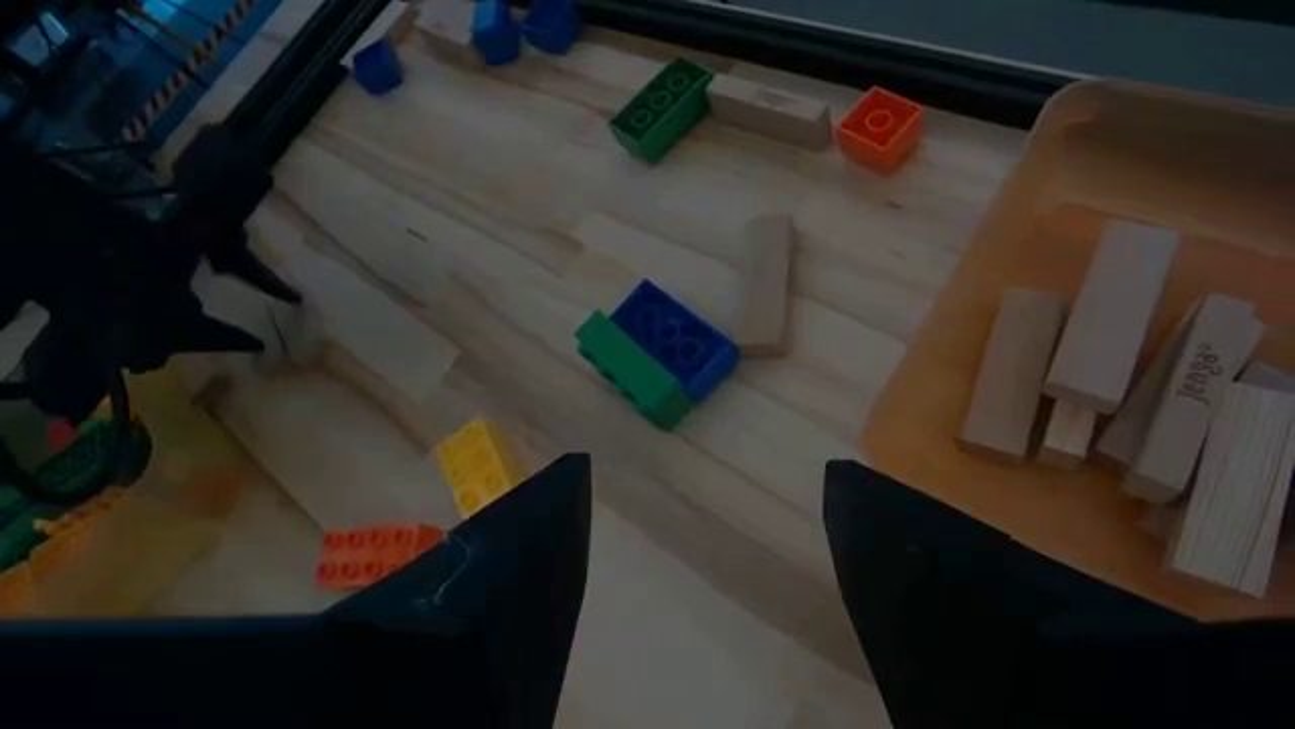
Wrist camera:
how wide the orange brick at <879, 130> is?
3.9 centimetres

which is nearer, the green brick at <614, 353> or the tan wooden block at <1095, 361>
the tan wooden block

